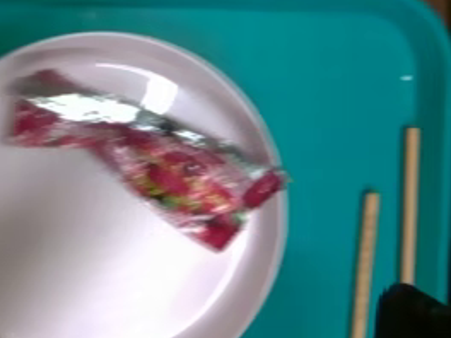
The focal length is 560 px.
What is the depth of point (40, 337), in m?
0.290
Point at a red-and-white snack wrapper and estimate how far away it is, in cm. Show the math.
Position in the image: (187, 169)
Edges: (12, 92), (250, 211)
Span in the image = sqrt((250 - 12)**2 + (211 - 92)**2) = 266 px
True span ~ 13.1 cm
Depth = focal length * true span / span in the image = 560 * 13.1 / 266 = 27.6 cm
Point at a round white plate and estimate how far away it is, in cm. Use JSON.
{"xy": [87, 306], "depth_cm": 29.6}
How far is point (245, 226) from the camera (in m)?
0.308
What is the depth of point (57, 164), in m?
0.289
